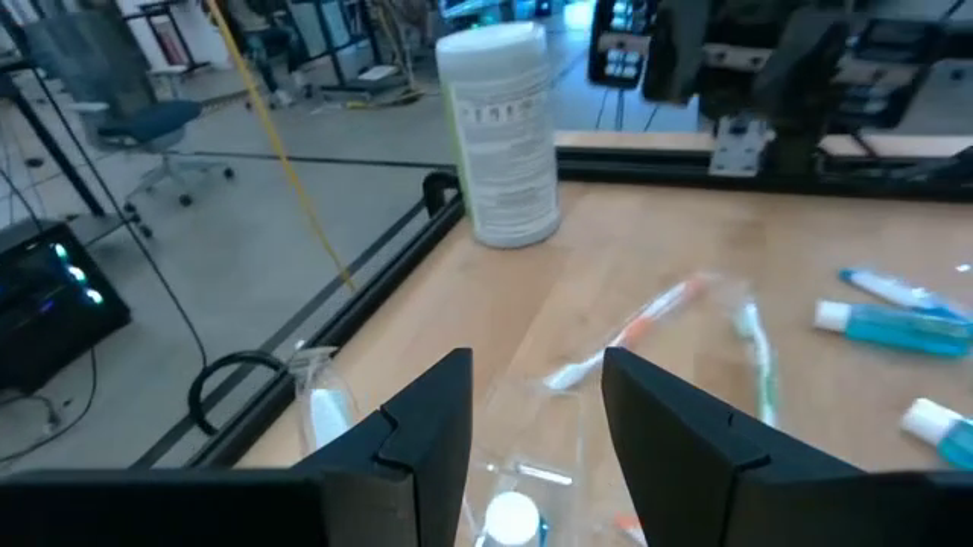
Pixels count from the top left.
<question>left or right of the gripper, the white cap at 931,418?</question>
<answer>right</answer>
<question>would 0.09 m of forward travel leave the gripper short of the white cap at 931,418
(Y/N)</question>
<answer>Y</answer>
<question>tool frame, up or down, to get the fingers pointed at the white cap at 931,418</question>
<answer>down</answer>
